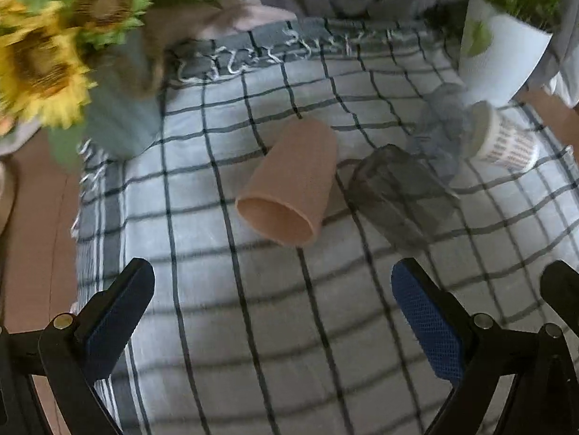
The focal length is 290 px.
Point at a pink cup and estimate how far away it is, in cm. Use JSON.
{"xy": [282, 201], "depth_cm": 21.4}
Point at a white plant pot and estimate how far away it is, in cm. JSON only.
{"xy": [494, 71], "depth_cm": 30.9}
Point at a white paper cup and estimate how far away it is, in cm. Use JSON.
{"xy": [500, 143], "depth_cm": 25.0}
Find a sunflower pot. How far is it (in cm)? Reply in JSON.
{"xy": [122, 116], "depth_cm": 28.5}
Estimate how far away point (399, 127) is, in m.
0.34
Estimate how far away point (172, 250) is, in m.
0.27
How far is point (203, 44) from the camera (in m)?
0.41
